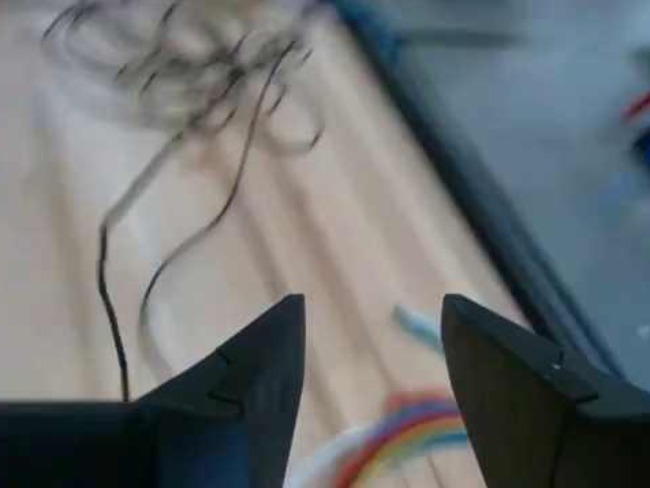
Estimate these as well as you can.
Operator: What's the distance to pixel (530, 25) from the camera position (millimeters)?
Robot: It's roughly 2618 mm from the lens.
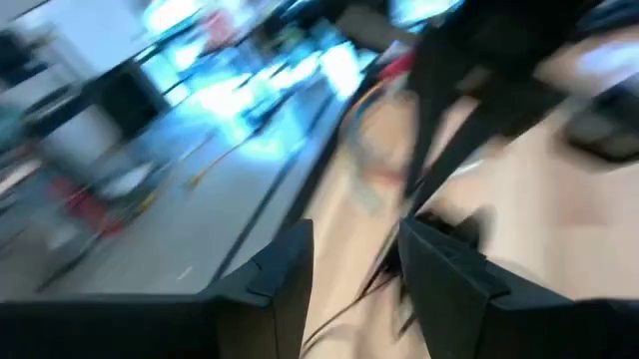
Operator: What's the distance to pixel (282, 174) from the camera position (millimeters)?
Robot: It's roughly 2257 mm from the lens.
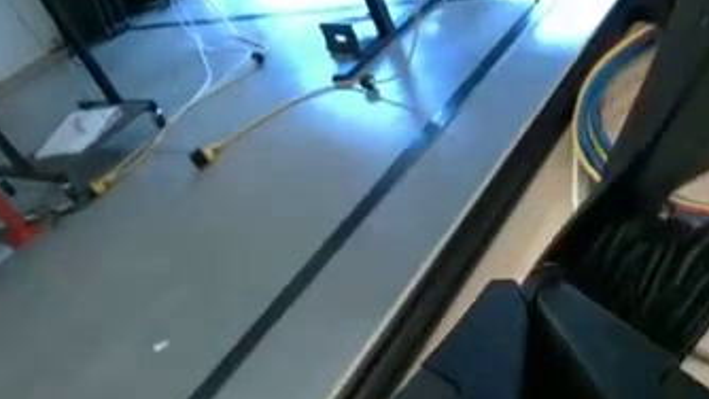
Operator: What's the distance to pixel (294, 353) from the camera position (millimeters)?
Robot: It's roughly 1745 mm from the lens.
